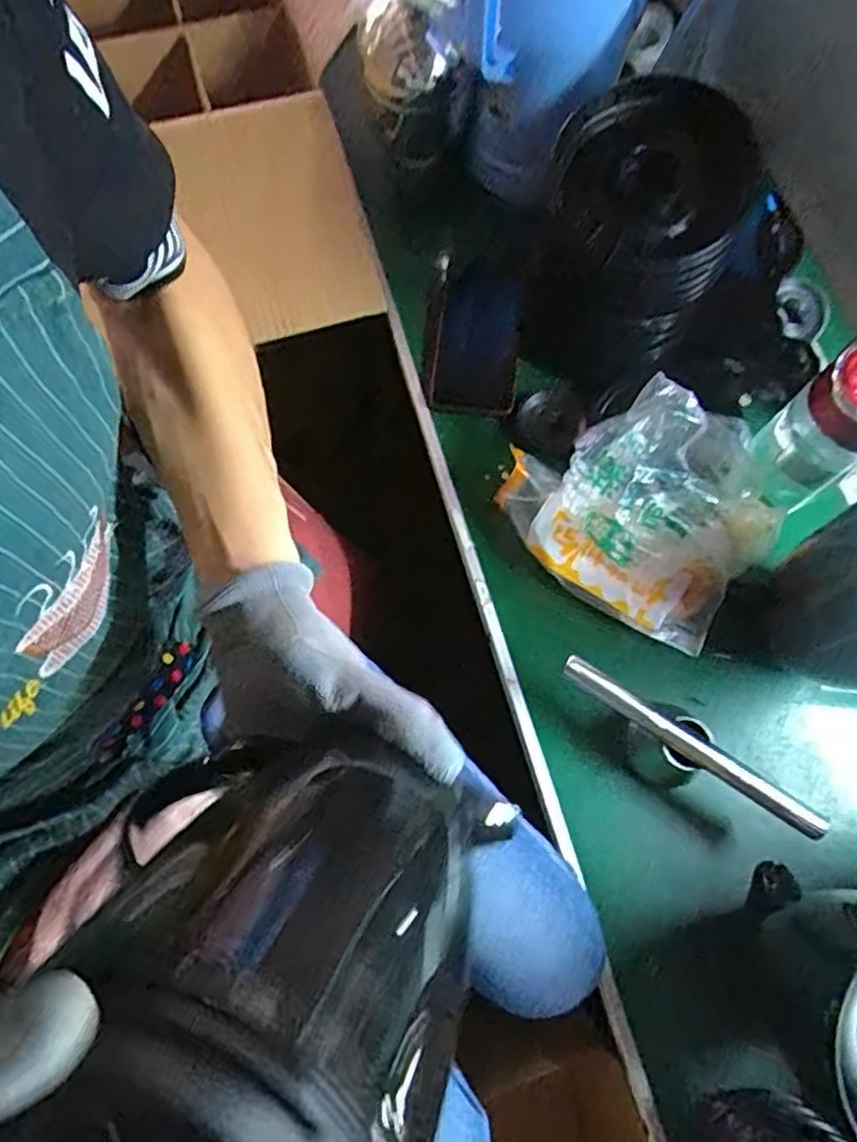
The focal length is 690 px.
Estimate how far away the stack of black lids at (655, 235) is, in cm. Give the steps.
Endpoints: (702, 83), (551, 374)
Physical size ≈ 27.0 cm
Size in the image = √((702 - 551)² + (374 - 83)²) = 328 px
Depth = focal length × physical size / size in the image = 690 × 27.0 / 328 = 56.8 cm
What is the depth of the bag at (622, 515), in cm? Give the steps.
Endpoints: (511, 447), (726, 589)
Physical size ≈ 19.5 cm
Size in the image = √((726 - 511)² + (589 - 447)²) = 258 px
Depth = focal length × physical size / size in the image = 690 × 19.5 / 258 = 52.2 cm
